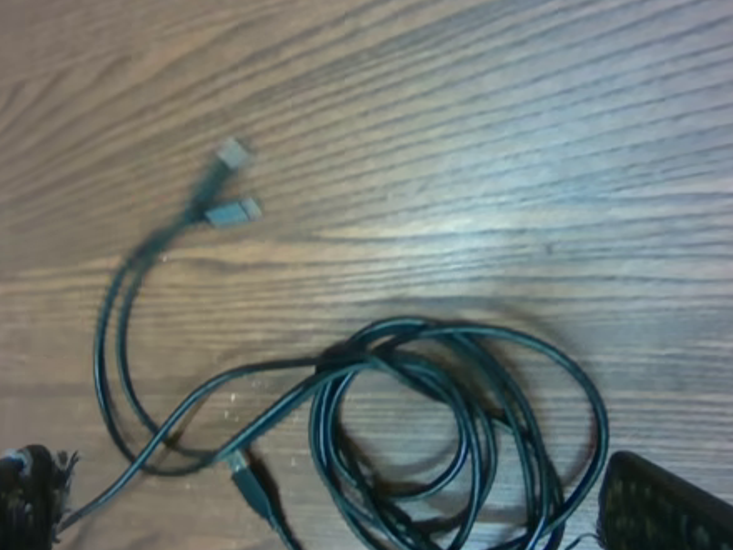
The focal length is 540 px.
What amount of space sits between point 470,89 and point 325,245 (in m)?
0.105

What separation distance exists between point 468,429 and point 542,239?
0.094 meters

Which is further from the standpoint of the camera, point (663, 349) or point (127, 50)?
point (127, 50)

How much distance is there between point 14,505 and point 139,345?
0.255m

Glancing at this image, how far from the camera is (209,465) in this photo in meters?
0.303

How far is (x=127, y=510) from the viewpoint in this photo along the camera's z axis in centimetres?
31.9

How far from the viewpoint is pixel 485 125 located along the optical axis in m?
0.261

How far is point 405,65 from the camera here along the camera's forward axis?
0.888 feet

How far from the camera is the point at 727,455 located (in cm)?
23.7

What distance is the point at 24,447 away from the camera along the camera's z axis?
1.114ft

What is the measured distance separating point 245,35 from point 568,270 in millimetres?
209

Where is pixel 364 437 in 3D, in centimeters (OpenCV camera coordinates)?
(-0.2, 8.4, 27.9)

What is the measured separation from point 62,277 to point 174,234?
8.7 cm

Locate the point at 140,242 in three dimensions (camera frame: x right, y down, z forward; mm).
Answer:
(-134, -19, 313)

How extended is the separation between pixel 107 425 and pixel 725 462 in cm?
32.3

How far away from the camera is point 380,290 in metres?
0.276

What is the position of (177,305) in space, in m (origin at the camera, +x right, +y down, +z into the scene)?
(-0.109, 0.018, 0.307)

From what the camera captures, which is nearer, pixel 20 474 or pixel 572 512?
pixel 20 474

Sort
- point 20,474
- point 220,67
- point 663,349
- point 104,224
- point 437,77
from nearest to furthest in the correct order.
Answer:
point 20,474
point 663,349
point 437,77
point 220,67
point 104,224

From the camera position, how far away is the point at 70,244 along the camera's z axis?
32.7cm

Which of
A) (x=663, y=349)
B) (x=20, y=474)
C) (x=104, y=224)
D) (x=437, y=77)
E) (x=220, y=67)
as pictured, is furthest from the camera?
(x=104, y=224)

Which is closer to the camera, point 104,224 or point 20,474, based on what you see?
point 20,474

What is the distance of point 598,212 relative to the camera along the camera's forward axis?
9.79 inches
